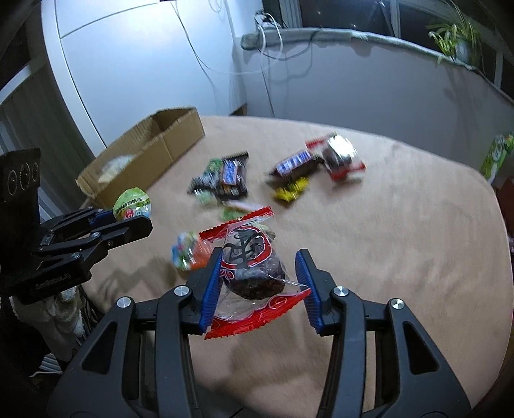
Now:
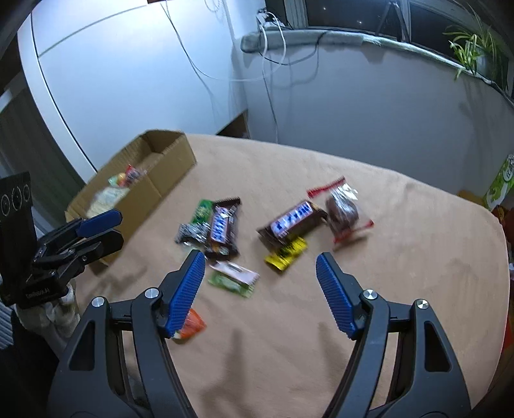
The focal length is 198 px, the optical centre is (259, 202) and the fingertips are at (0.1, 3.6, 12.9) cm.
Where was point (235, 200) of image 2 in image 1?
[243, 154]
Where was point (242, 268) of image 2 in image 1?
[251, 204]
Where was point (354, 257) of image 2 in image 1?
[352, 194]
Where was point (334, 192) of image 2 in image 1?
[329, 142]
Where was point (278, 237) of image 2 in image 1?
[283, 175]
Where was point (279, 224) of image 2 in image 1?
[283, 165]
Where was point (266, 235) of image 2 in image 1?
[272, 175]
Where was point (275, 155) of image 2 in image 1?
[275, 125]
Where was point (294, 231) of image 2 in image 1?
[297, 172]
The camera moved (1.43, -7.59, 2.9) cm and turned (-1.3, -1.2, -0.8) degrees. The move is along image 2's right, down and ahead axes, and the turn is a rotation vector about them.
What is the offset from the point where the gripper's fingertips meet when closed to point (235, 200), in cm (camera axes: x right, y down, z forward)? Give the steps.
Match in image 1: (243, 154)
Lens distortion: small
Corrected for the turn = (243, 154) rotated by (1.3, 1.2, 0.8) degrees = (248, 149)
Parallax in y = 149 - 200 = -51 px
Pixels from centre = 149 - 202 = -53 px
Depth = (focal length * move down - pixels from centre * move ahead) / parallax = (198 * (-7.59) - (-53) * 2.9) / (-51) = (-1502.82 - (-153.7)) / (-51) = -1349.12 / (-51) = 26.5 cm
Right of the camera = (x - centre x) * depth / focal length = (235 - 259) * 26.5 / 198 = -3.2 cm
Down from the camera = (y - centre y) * depth / focal length = (200 - 202) * 26.5 / 198 = -0.3 cm
From the fingertips = (right, down, depth) - fingertips = (-3.2, -0.3, 26.5) - (0.1, 3.6, 12.9) = (-3.3, -3.9, 13.6) cm
If I closed now, would that point be between the fingertips? no
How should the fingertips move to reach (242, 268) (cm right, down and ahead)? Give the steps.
Match in image 1: (251, 204)
Lens distortion: small
Corrected for the turn = (251, 204) rotated by (1.3, 1.2, 0.8) degrees = (255, 199)
Parallax in y = 199 - 268 = -69 px
Pixels from centre = 199 - 202 = -3 px
Depth = (focal length * move down - pixels from centre * move ahead) / parallax = (198 * (-7.59) - (-3) * 2.9) / (-69) = (-1502.82 - (-8.7)) / (-69) = -1494.12 / (-69) = 21.7 cm
Right of the camera ≈ -1.9 cm
Down from the camera ≈ 7.5 cm
From the fingertips = (right, down, depth) - fingertips = (-1.9, 7.5, 21.7) - (0.1, 3.6, 12.9) = (-2.0, 3.9, 8.8) cm
If I closed now, would that point be between the fingertips? no
